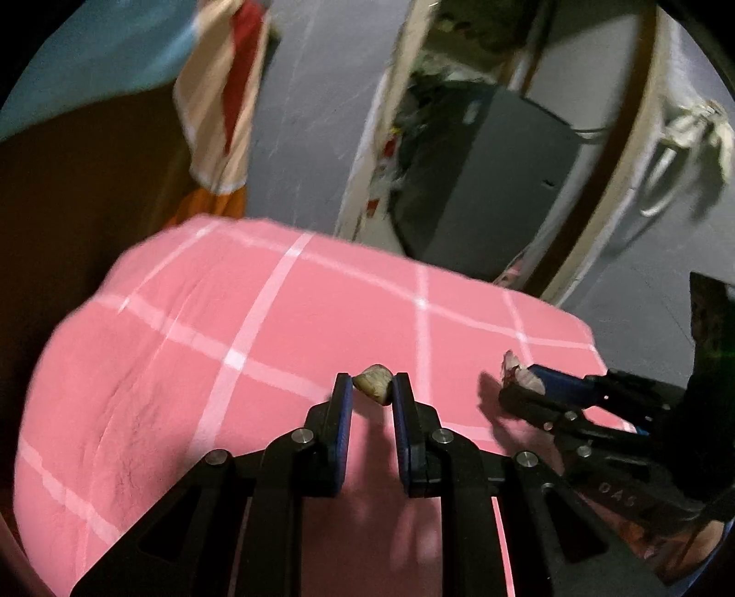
**Question:** Is the spot at pixel <493, 330> nearer the camera than the spot at pixel <173, 303>, or is it the reverse?
**Answer:** The spot at pixel <173, 303>

**Question:** How far is the small tan scrap located at <375, 390> from the pink checked cloth located at <229, 321>? Give it in mm.
**Answer:** Roughly 84mm

**Question:** camera to the spot at pixel <594, 438> longer than camera to the spot at pixel <398, 91>? Yes or no?
**Answer:** No

**Question:** which one closer to camera, the pink checked cloth located at <229, 321> or the spot at pixel <424, 111>?
**Answer:** The pink checked cloth located at <229, 321>

**Question:** From the camera's point of view, which is nearer: the spot at pixel <528, 405> or the spot at pixel <364, 306>?
**Answer:** The spot at pixel <528, 405>

**Question:** Taking depth into account, what's the distance between the spot at pixel <594, 438> and the spot at pixel <528, 405>? Give it in mm.
**Answer:** Roughly 46mm

**Question:** Can you tell how far the small tan scrap located at <375, 390> is from the camera? Give it in mm.
**Answer:** Roughly 121mm

